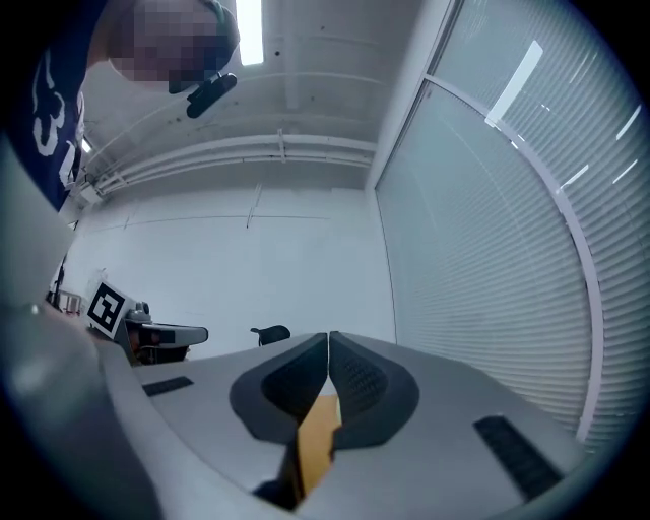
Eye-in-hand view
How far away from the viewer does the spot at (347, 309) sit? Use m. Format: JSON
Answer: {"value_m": 1.299}
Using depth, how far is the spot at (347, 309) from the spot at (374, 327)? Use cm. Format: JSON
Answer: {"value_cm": 28.8}
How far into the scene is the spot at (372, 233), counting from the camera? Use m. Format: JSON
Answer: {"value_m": 1.551}
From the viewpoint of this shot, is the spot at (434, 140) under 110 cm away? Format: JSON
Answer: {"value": true}
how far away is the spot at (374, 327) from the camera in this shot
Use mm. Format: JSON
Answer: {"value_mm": 1251}
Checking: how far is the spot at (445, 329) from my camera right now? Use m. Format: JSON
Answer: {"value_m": 0.586}
